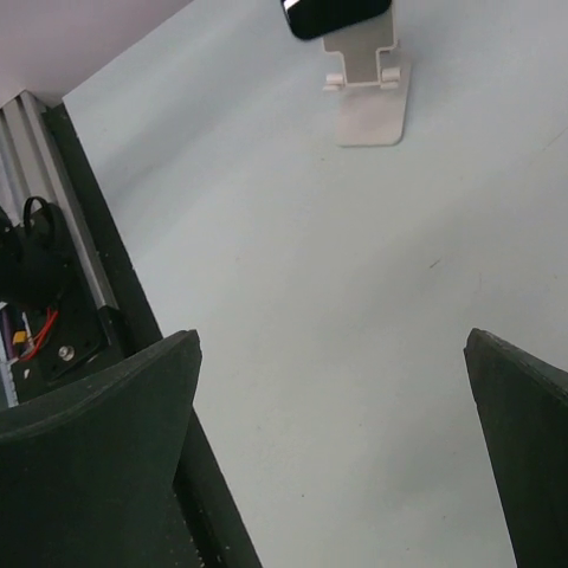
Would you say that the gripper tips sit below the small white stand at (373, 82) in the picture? yes
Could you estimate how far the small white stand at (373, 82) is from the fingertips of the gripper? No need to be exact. about 33 centimetres
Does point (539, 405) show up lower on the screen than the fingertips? yes
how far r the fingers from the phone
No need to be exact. about 25 centimetres
